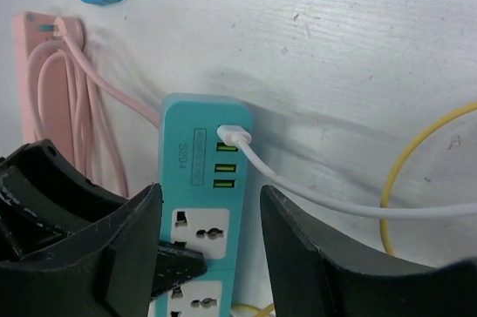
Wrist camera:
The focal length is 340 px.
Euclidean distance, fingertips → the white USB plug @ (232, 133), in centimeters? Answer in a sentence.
That's about 4.0 cm.

